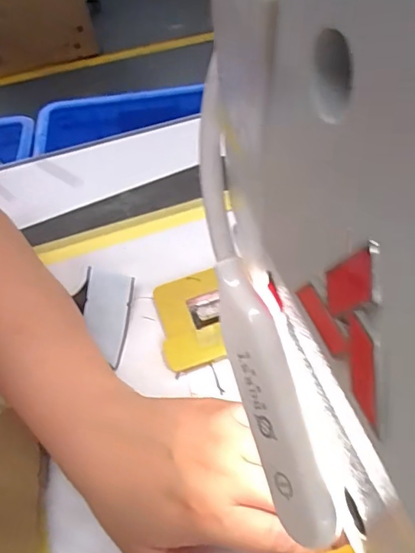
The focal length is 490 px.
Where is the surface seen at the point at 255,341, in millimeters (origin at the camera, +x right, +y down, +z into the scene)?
(18, 24, 174)

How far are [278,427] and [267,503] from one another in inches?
2.98

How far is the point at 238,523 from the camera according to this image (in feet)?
0.72

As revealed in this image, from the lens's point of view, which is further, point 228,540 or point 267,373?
point 228,540

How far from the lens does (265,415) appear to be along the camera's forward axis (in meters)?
0.17

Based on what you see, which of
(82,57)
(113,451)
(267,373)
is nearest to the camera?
(267,373)

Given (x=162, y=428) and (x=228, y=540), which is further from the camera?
(x=162, y=428)

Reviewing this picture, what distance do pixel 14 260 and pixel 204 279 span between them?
0.13 m

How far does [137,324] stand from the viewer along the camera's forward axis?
13.47 inches

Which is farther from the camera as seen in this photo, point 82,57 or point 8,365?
point 82,57

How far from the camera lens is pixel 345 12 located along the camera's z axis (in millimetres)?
72

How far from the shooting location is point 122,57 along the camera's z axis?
82.97 inches

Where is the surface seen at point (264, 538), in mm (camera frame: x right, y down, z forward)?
(26, 120, 217)

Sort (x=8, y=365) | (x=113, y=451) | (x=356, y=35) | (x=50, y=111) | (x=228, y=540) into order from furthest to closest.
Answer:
1. (x=50, y=111)
2. (x=8, y=365)
3. (x=113, y=451)
4. (x=228, y=540)
5. (x=356, y=35)

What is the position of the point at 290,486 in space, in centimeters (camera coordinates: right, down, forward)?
(3.0, 7.5, 17.0)

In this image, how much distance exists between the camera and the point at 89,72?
2224mm

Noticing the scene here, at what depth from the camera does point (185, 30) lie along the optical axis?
2.29 m

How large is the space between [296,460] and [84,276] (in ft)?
0.78

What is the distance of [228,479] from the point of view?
0.23 meters

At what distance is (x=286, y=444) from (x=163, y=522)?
0.302 feet

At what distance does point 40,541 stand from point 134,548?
6.1 cm

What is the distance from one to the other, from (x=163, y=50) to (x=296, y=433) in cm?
212.9

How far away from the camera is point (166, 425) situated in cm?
24.6
